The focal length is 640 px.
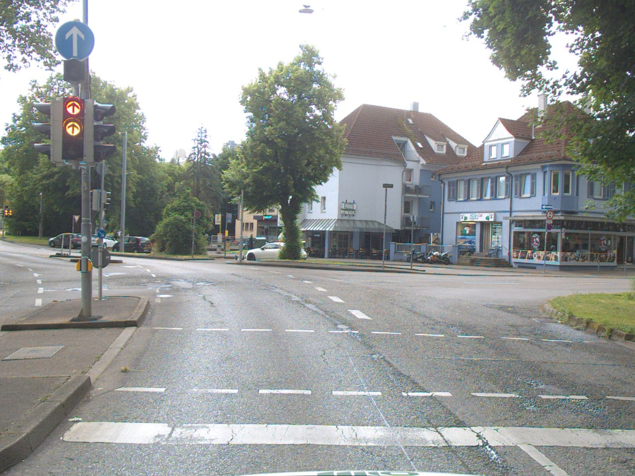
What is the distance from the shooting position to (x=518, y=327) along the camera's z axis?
1174 centimetres

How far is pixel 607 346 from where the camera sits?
32.1ft

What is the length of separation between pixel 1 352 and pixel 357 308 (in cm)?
746

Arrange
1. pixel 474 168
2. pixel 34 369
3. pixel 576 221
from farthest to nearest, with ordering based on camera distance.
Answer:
pixel 474 168 > pixel 576 221 > pixel 34 369

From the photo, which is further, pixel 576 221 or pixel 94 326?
pixel 576 221

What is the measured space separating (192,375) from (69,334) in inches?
138

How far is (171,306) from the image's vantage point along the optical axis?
13.5 meters

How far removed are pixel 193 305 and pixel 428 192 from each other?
162ft

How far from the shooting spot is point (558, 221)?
142 ft

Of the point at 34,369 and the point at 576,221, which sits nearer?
the point at 34,369

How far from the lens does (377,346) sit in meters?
8.98

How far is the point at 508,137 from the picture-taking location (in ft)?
158

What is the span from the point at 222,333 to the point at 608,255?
4147cm

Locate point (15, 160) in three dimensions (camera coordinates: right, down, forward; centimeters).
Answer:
(-3748, -916, 8051)

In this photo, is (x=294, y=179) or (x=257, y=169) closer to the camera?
(x=257, y=169)

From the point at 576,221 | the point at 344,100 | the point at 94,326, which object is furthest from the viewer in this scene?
the point at 576,221

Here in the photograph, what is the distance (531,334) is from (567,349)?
150cm

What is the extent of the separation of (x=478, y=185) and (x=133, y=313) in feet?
140

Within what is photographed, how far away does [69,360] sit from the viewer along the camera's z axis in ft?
24.6

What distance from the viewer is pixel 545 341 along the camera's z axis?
10168 millimetres

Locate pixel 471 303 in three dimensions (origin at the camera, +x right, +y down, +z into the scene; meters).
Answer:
(3.92, 1.60, 16.22)

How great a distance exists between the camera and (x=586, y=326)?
1200cm

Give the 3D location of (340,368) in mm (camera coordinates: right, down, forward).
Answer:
(268, 1438, 7429)
